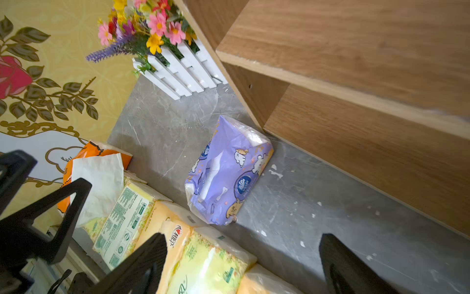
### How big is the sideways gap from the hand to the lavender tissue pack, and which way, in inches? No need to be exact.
left: 1

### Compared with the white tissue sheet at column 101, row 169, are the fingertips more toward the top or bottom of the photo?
Bottom.

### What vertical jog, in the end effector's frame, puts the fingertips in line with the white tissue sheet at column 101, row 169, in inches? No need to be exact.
down: 4

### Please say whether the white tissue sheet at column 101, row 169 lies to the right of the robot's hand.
No.

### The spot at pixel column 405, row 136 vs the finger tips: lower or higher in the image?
Higher.

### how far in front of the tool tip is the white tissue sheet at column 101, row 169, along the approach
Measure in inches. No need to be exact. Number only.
8

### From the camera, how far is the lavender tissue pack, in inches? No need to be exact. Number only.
10

